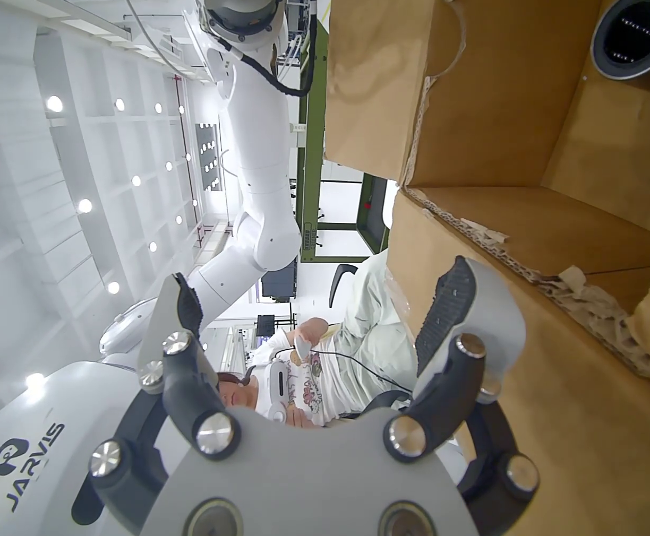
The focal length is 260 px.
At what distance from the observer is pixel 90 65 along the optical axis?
12.818 ft

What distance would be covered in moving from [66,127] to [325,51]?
558.3cm

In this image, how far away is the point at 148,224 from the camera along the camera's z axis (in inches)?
222.87

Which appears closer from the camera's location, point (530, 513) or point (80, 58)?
point (530, 513)

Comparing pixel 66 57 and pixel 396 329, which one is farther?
pixel 66 57

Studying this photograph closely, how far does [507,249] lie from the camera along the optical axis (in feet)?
0.43

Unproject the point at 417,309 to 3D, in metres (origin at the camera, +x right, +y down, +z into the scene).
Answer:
(0.076, 0.035, 0.212)

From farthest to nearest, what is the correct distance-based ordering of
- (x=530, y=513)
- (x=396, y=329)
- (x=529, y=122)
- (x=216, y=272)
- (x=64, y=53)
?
(x=64, y=53) → (x=396, y=329) → (x=216, y=272) → (x=529, y=122) → (x=530, y=513)

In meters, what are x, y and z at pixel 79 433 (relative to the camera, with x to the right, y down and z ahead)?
(-0.224, 0.152, 0.211)

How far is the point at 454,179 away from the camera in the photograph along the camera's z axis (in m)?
0.23

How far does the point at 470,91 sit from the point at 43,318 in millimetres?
5964

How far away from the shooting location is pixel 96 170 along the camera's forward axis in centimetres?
432.7

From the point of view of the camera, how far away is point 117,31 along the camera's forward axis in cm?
392.4

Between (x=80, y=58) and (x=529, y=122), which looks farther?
(x=80, y=58)

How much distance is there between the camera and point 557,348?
0.10 metres

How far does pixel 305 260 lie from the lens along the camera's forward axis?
95.5cm

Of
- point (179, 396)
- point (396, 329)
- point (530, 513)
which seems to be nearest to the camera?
point (179, 396)

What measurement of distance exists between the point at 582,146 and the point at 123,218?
21.550 feet

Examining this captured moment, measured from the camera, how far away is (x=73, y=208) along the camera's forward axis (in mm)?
4101

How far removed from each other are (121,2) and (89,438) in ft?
22.38

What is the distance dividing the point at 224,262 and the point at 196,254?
7.48 metres

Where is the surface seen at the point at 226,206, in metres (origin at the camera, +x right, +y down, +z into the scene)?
(-2.720, -1.659, 6.788)

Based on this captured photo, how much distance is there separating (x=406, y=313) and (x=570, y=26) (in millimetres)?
284
